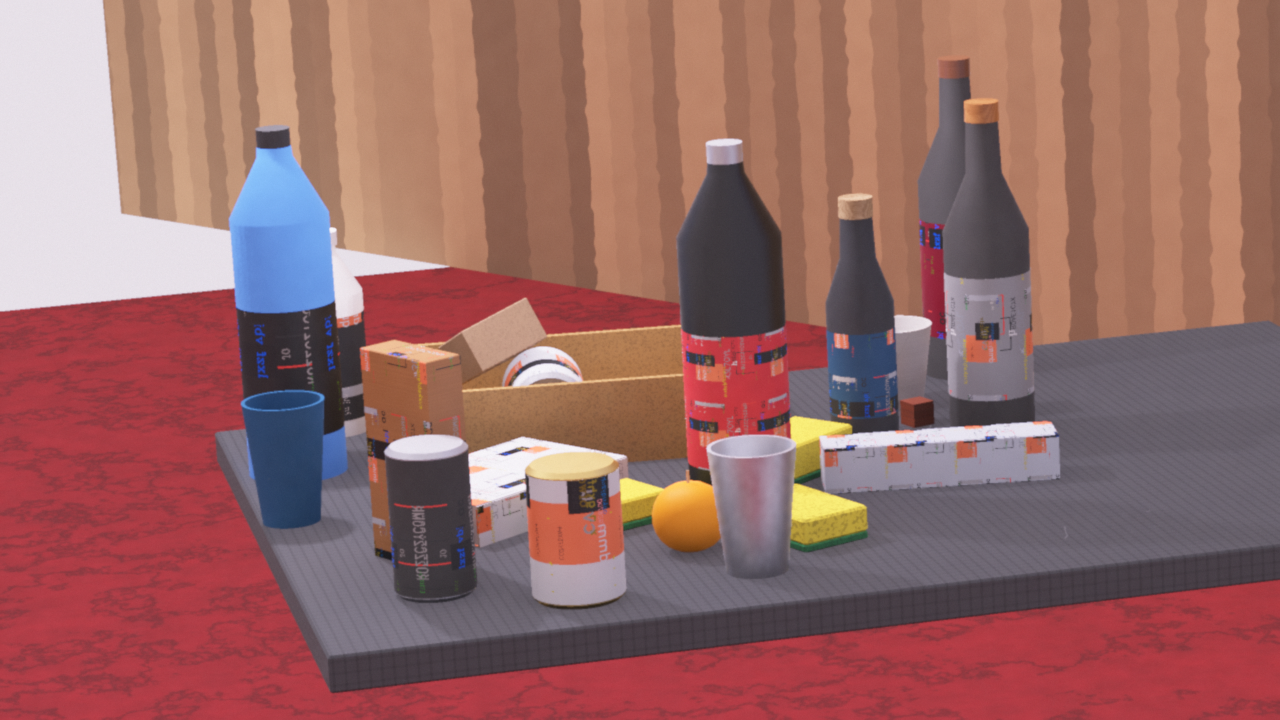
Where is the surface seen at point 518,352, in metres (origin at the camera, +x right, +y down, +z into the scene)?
(-0.109, -0.007, 3.589)

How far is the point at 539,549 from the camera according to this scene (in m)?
3.114

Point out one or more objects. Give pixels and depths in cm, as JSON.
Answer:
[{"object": "bottle", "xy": [987, 287], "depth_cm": 350.0}, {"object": "cube", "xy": [917, 412], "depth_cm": 360.4}]

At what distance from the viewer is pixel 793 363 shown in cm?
723.9

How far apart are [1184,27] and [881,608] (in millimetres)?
3800

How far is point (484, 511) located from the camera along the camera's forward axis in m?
3.301

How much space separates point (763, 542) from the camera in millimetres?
3160

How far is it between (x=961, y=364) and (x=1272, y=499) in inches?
13.44

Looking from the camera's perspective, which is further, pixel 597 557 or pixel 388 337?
pixel 388 337

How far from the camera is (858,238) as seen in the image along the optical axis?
11.371 ft

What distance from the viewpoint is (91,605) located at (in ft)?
19.616

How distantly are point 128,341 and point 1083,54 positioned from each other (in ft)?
6.501

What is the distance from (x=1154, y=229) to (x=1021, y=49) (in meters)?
0.408

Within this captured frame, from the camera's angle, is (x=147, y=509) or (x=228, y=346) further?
(x=228, y=346)

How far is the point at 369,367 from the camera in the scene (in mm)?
3248

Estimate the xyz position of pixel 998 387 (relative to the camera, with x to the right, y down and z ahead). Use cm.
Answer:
(31.5, 2.4, 352.1)

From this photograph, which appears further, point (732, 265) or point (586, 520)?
point (732, 265)

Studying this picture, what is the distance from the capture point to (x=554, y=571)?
10.199 ft
